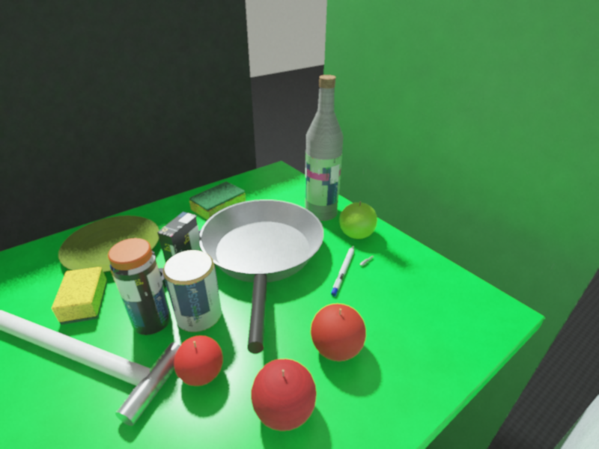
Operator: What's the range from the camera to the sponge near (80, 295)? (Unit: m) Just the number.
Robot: 0.598
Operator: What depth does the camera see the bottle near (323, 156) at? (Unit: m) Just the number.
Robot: 0.754
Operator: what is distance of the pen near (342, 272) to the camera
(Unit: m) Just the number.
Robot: 0.690
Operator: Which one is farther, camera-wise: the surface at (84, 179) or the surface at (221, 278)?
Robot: surface at (84, 179)
